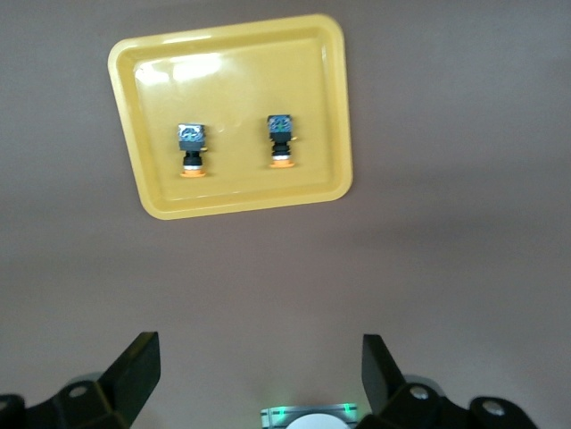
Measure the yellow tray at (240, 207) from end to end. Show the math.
Real size ~ 33.6 cm
Edges: (123, 131), (348, 104)
Apparent size = sqrt((348 - 123)**2 + (131 - 104)**2) = 227 px
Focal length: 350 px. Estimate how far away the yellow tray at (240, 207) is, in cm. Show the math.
Depth = focal length * real size / apparent size = 350 * 33.6 / 227 = 51.8 cm
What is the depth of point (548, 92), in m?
0.525
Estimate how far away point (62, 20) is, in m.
0.492
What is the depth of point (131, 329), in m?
0.641
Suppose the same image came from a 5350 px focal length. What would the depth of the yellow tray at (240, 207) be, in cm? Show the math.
Depth = focal length * real size / apparent size = 5350 * 33.6 / 227 = 791.9 cm
